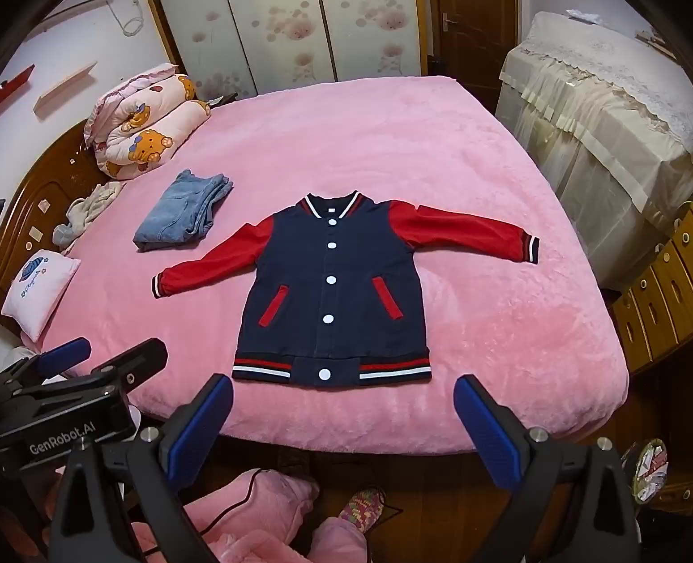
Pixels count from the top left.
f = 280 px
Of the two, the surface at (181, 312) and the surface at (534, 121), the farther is the surface at (534, 121).
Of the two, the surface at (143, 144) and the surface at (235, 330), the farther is the surface at (143, 144).
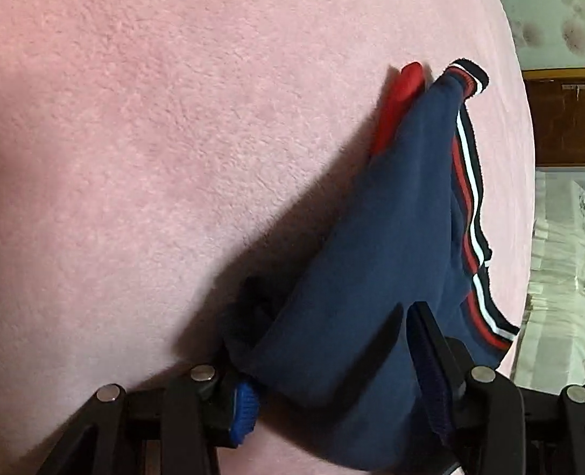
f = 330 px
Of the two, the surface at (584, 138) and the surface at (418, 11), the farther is the surface at (584, 138).
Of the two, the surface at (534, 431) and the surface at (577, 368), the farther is the surface at (577, 368).
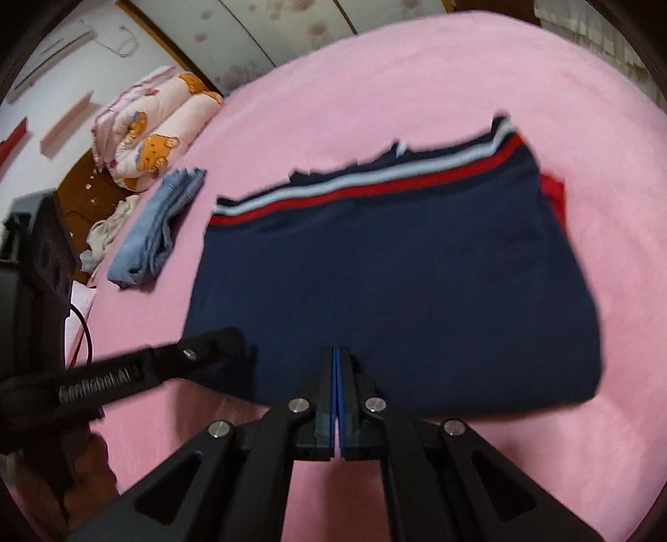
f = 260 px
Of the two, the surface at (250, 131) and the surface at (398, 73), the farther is the surface at (250, 131).
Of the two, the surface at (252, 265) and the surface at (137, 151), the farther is the surface at (137, 151).
